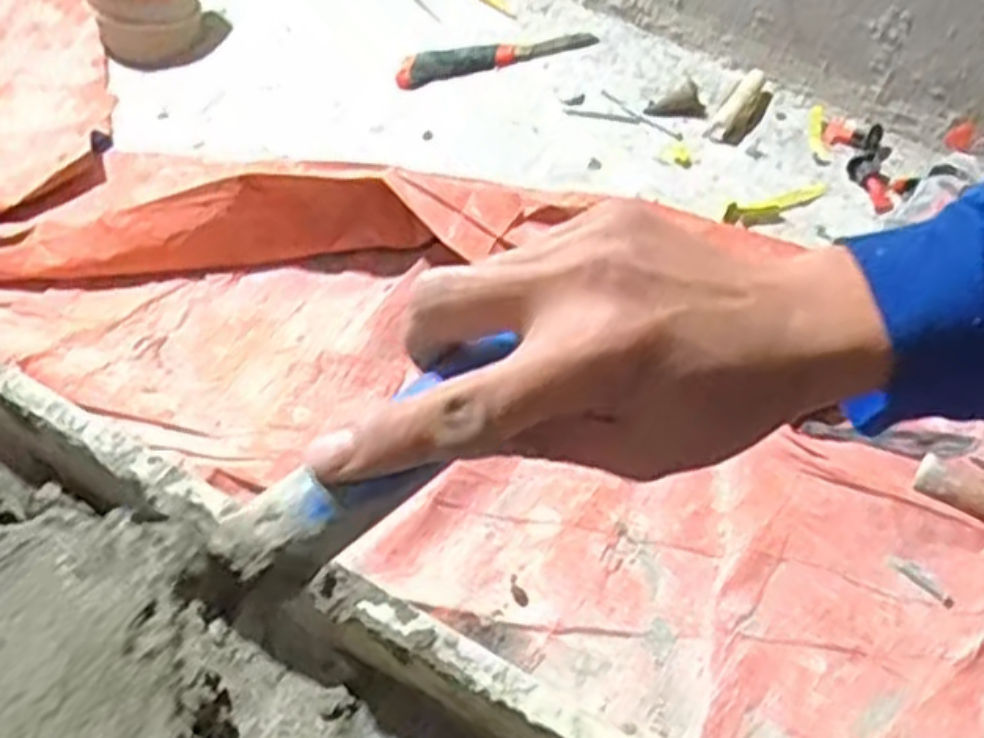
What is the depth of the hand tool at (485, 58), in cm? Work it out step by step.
Opposite edges: (395, 82), (593, 34)
Actual size across the view ~ 21.9 cm
Size in the image = sqrt((593 - 395)**2 + (82 - 34)**2) = 204 px
Focal length ~ 1030 px
Depth = focal length * actual size / size in the image = 1030 * 21.9 / 204 = 110.6 cm
